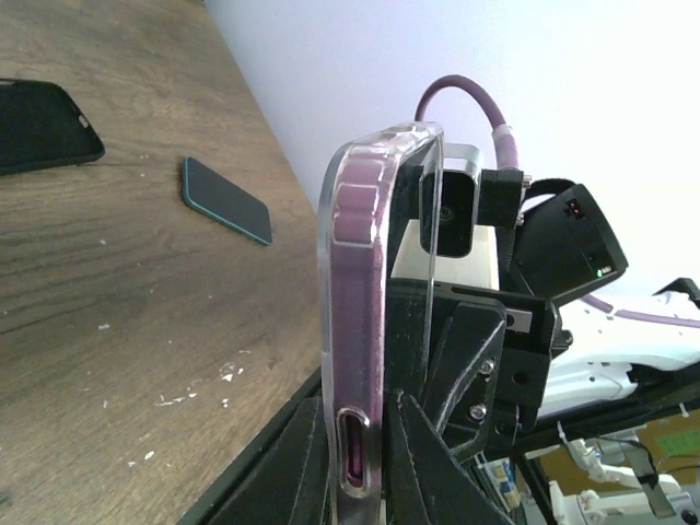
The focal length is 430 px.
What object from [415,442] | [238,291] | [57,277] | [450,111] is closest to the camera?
[415,442]

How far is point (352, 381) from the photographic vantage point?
0.077 m

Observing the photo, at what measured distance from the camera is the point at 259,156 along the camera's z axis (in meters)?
0.681

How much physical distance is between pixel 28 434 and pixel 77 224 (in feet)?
0.553

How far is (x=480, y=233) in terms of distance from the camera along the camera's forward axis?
0.630 feet

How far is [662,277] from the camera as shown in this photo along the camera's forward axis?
0.676m

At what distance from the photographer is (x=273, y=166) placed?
712 millimetres

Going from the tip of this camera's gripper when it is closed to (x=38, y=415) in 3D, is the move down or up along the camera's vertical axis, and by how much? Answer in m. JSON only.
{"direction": "down", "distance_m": 0.060}

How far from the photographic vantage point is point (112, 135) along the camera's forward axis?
1.408 feet

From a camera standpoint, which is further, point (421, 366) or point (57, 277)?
point (57, 277)

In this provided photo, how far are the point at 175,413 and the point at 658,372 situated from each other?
45.5 centimetres

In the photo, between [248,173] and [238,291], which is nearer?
[238,291]

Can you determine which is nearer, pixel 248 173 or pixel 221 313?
pixel 221 313

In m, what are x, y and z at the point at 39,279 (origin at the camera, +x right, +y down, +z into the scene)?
(-0.229, 0.010, 0.308)

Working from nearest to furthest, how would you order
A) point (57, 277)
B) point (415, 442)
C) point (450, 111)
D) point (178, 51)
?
point (415, 442) → point (57, 277) → point (178, 51) → point (450, 111)

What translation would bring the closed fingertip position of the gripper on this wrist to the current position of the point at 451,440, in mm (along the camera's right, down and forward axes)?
(37, 33, 72)

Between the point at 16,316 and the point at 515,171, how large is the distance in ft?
1.054

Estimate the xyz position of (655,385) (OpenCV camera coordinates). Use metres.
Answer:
(0.305, 0.121, 0.428)

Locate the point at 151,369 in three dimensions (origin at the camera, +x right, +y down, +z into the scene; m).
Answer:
(-0.169, 0.086, 0.355)

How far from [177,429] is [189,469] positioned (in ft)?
0.110

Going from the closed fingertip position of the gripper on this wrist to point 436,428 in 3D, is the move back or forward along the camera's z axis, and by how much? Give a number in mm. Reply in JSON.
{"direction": "forward", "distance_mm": 40}

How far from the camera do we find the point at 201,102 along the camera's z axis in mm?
603

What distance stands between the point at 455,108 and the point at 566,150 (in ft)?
0.624

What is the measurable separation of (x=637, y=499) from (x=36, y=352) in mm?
1470

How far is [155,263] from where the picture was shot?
0.408 m

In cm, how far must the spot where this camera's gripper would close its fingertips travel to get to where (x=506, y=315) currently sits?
12.1

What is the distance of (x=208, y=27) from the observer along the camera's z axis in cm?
72.6
